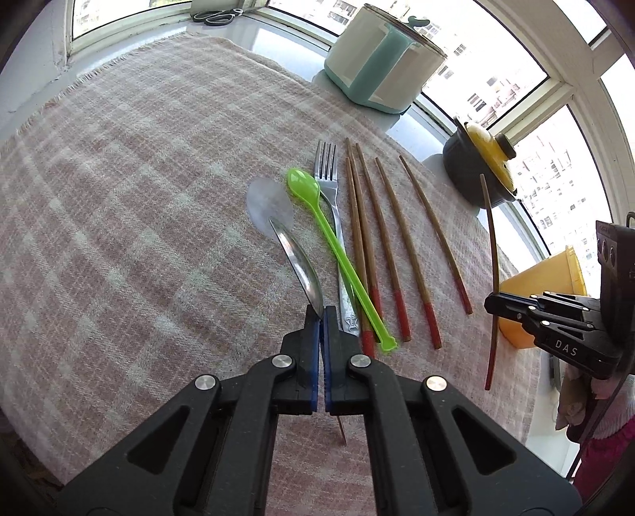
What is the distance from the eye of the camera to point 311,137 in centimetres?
24.3

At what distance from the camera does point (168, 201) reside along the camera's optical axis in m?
0.154

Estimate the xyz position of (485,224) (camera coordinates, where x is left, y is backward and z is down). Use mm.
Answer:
(-299, -363, -47)

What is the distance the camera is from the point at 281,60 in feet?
0.993

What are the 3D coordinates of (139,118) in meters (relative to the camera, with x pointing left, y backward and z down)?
(0.175, -0.164, -0.130)

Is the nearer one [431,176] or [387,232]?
[387,232]

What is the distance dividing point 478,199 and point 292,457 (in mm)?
427

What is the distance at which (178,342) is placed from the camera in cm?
12.4

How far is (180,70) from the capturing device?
20.8cm

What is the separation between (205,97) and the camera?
0.206 m

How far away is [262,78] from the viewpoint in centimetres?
25.6

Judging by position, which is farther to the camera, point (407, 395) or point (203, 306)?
point (203, 306)

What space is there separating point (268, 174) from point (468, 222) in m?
0.302

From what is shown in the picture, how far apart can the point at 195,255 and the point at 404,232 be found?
0.639 ft

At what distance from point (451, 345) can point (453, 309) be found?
0.042 metres

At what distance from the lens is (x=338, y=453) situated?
13.4 cm

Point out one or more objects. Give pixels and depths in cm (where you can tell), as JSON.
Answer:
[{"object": "green plastic spoon", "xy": [337, 254], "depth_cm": 19.1}, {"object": "checked cloth", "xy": [119, 199], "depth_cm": 13.6}, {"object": "fork", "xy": [328, 166], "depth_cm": 23.2}, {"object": "clear plastic spoon", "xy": [266, 204]}, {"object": "metal spoon", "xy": [298, 268]}]

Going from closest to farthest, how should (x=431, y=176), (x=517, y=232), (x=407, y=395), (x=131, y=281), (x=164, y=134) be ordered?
(x=407, y=395), (x=131, y=281), (x=164, y=134), (x=431, y=176), (x=517, y=232)
